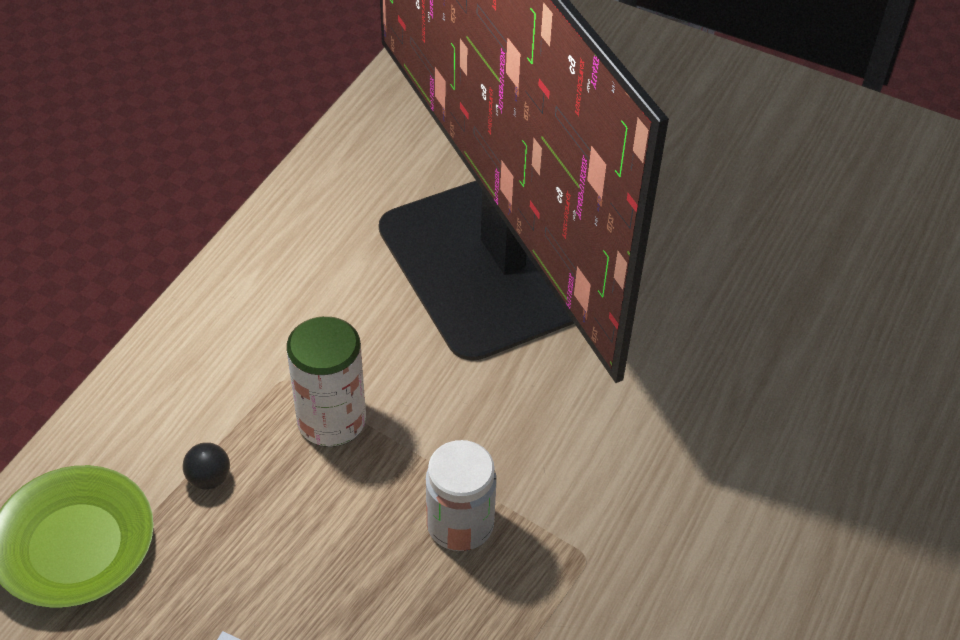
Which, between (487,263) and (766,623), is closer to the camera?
(766,623)

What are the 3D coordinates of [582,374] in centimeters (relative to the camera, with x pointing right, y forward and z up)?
(10.1, 136.0, -5.4)

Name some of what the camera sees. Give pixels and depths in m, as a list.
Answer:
- ball [206,465]: 1.237 m
- jar [460,495]: 1.158 m

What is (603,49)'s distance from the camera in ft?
3.36

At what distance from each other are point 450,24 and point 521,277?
0.913ft

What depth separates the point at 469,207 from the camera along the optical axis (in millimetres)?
1485

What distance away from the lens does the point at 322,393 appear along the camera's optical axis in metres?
1.23

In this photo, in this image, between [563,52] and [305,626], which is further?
[305,626]

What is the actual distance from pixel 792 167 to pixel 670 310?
0.860ft

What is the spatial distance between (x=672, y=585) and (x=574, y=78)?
45.6 centimetres

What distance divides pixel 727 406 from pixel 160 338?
1.856ft

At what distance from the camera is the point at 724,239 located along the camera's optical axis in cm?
147.8

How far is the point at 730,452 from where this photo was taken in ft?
4.29

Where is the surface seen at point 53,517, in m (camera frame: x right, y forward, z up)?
(-0.385, 1.241, -0.178)

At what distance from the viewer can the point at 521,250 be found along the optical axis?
1.41m

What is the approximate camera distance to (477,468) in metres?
1.17

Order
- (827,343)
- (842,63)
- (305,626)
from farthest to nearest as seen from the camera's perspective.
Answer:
(842,63)
(827,343)
(305,626)

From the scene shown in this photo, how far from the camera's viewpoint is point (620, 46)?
65.89 inches
